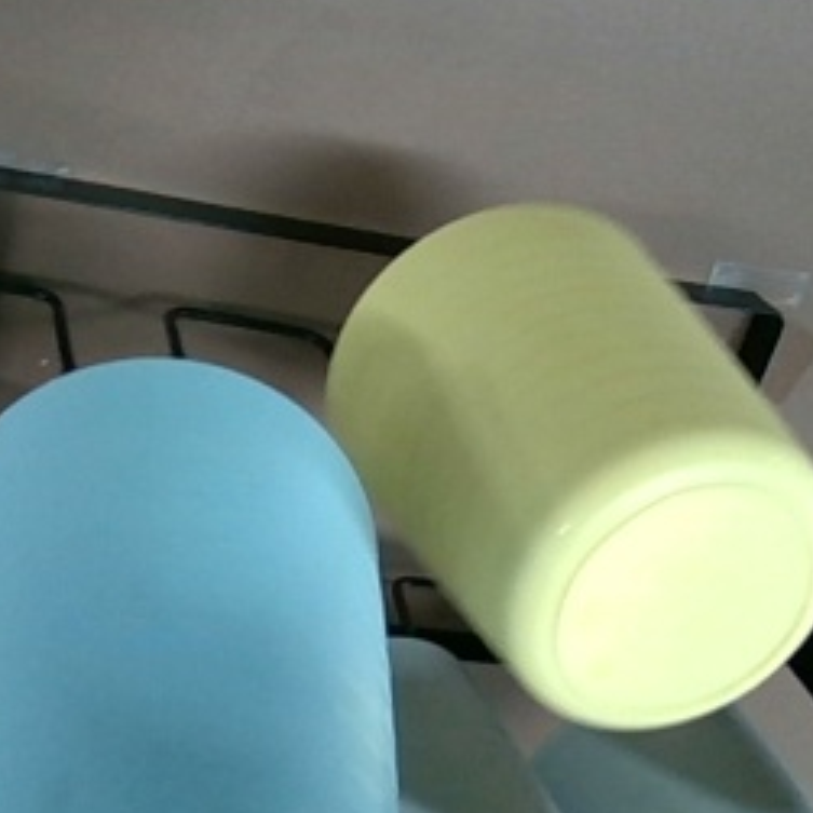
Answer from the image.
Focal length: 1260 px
**is a 2.6 centimeters opening between the fingers too small for the yellow cup at [587, 464]? Yes or no?**
Yes

**Quick one: in the image, is the blue cup at [131, 769] right of the yellow cup at [587, 464] or left of it?**
Left

**Looking at the blue cup at [131, 769], would the yellow cup at [587, 464] have to come closer to the camera or go farther from it to end up there?**
Closer

**The blue cup at [131, 769] remains still. In the picture, must the yellow cup at [587, 464] travel down or up to get to it?**
Down

